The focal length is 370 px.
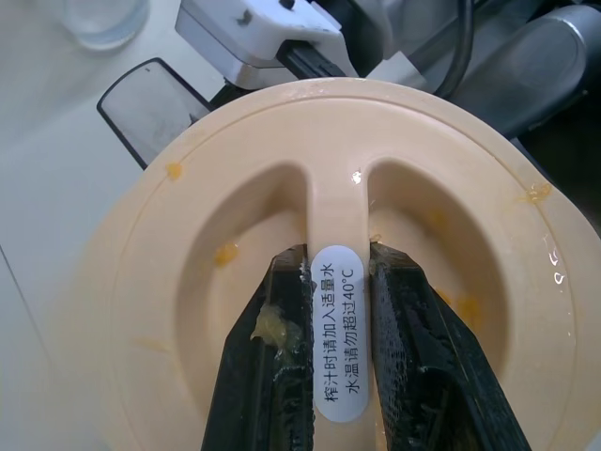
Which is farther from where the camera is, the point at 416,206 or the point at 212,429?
the point at 416,206

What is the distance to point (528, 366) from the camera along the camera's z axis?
86 millimetres

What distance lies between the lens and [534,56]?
283mm

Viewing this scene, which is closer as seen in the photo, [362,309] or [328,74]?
[362,309]

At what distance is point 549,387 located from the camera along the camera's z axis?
85 millimetres

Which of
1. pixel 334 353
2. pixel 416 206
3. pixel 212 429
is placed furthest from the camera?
pixel 416 206

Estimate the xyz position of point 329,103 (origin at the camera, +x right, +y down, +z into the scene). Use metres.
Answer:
(0.009, -0.036, 0.107)

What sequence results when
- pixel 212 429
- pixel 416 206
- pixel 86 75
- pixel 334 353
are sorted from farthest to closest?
pixel 86 75 > pixel 416 206 > pixel 334 353 > pixel 212 429

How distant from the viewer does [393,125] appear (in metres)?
0.105

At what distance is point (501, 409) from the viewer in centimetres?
5.5

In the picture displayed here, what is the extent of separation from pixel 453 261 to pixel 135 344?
89 millimetres

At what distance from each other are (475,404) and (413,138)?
0.071 metres

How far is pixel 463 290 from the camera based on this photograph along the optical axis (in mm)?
105

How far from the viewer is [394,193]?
0.109 meters

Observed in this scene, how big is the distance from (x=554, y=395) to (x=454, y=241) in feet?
0.142

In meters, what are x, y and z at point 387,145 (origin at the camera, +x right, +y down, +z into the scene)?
(0.025, -0.023, 0.103)

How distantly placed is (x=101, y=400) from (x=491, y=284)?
0.105 metres

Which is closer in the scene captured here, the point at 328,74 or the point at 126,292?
the point at 126,292

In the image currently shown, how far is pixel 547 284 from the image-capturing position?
91mm

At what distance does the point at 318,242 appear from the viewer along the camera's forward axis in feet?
0.300

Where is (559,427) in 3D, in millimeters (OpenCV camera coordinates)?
(59, 46, 83)
